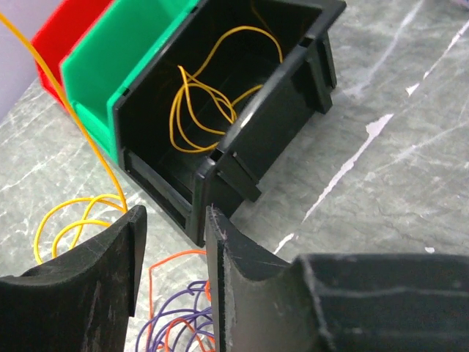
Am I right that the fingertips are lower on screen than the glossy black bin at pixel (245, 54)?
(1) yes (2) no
1
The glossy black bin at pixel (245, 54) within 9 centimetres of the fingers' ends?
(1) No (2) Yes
1
